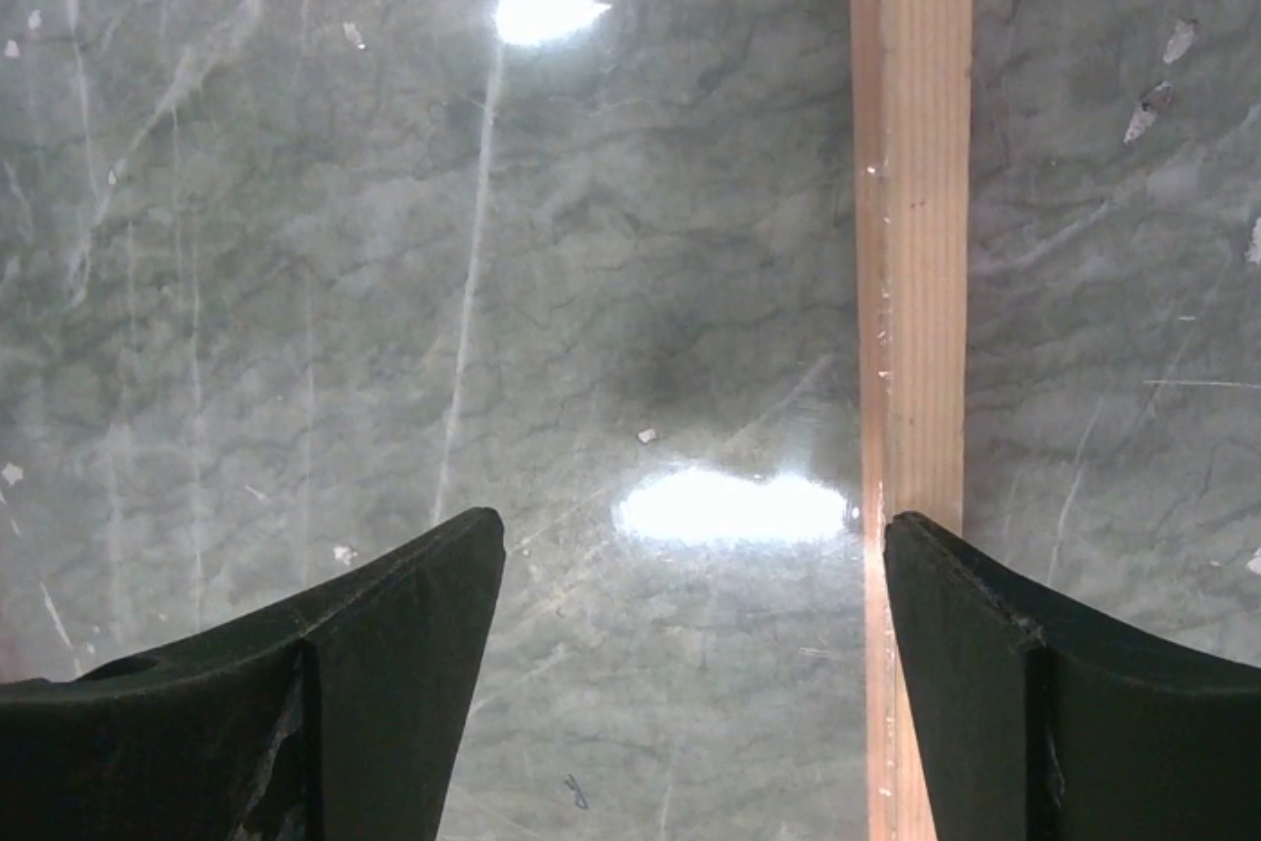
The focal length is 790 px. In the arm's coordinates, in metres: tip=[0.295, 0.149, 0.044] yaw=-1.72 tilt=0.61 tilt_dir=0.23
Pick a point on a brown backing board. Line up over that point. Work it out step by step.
Brown backing board: pixel (919, 296)
Going straight down, the gripper lands at: (736, 466)
Error right in the image ≈ 0.038 m
Error up in the image ≈ 0.041 m
Image right, in the arm's axes = (cos(yaw), sin(yaw)) = (cos(-1.72), sin(-1.72)) = (-0.149, -0.989)
Image up, in the arm's axes = (-sin(yaw), cos(yaw)) = (0.989, -0.149)
Move = error right × image right + error up × image up = 0.038 × (-0.149, -0.989) + 0.041 × (0.989, -0.149) = (0.035, -0.044) m
Target = tip + move = (0.295, 0.149) + (0.035, -0.044) = (0.330, 0.105) m
Length of the move = √(0.035² + (-0.044)²) = 0.056 m
Already lined up (within 0.02 m)? 0.056 ≥ 0.02, so no
